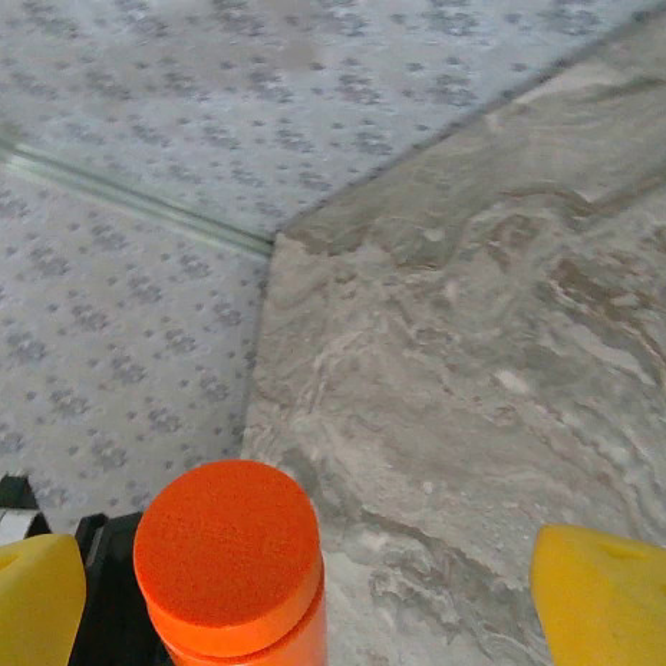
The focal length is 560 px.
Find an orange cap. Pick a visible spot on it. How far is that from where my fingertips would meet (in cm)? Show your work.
Where the fingertips would meet: pixel (306, 557), depth ≈ 9.3 cm
Orange cap: pixel (227, 551), depth ≈ 14.8 cm
Forward = object depth − fingertip depth = 14.8 − 9.3 = 5.5 cm
Right of the fingertips ≈ -2.0 cm
Down from the fingertips ≈ 1.9 cm
Straight-line distance = √(forward² + right² + down²) = √(5.5² + (-2.0)² + 1.9²) = 6.2 cm
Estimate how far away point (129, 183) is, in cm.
77.7
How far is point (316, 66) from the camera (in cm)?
50.7
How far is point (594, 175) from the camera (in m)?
0.402
